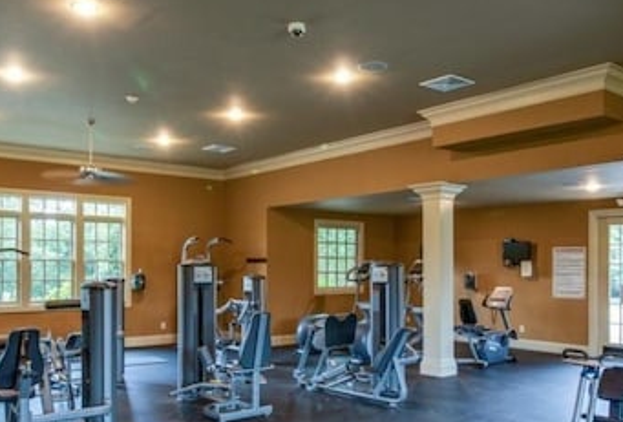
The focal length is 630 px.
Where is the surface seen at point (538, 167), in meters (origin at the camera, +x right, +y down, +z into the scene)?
(2.33, -0.43, 6.71)

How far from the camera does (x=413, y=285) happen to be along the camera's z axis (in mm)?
11654

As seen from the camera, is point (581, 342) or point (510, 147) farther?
point (581, 342)

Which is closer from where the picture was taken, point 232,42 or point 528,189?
point 232,42

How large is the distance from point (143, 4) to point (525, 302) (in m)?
8.21

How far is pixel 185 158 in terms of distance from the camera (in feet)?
33.1

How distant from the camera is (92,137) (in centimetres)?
853

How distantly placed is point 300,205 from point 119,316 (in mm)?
4497

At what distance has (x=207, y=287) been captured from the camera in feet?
20.8

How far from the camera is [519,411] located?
587 centimetres

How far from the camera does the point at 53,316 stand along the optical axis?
9.40 metres

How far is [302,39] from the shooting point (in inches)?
195

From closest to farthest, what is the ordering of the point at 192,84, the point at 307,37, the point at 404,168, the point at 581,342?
1. the point at 307,37
2. the point at 192,84
3. the point at 404,168
4. the point at 581,342

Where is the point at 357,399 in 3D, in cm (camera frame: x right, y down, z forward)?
(47, 194, 634)

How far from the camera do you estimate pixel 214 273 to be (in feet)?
21.0

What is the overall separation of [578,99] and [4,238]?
769 centimetres

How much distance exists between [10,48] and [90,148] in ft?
13.7

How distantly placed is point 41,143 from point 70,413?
5476 millimetres

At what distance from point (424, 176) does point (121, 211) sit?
512 centimetres

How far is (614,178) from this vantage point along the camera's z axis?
7.44m

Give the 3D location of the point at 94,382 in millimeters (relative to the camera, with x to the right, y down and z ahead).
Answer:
(-1733, 1369, 4844)

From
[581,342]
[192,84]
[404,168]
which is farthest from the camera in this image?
[581,342]

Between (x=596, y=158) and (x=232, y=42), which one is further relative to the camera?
(x=596, y=158)
